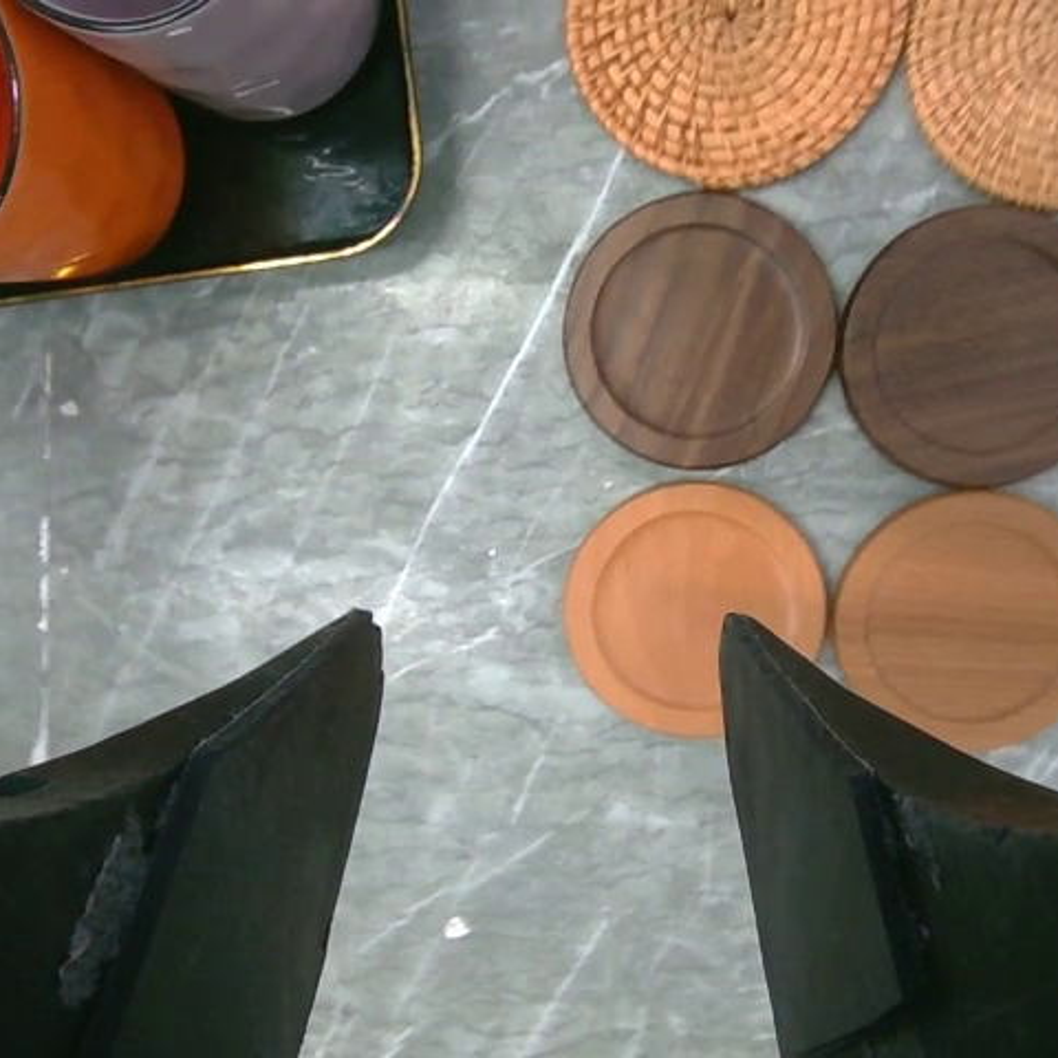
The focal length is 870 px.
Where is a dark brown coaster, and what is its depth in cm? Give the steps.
Position in the image: (986, 320)
Edge pixels: (983, 208), (983, 486)
Size in pixels = 486 - 208 = 278 px
Actual size ≈ 8.8 cm
Depth = focal length × actual size / size in pixels = 870 × 8.8 / 278 = 27.5 cm
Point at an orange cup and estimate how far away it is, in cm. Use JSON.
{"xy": [20, 159], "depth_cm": 21.5}
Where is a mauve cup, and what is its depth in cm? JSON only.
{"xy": [256, 60], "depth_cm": 23.6}
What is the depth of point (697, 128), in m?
0.28
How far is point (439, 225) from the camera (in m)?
0.29
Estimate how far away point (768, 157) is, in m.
0.28
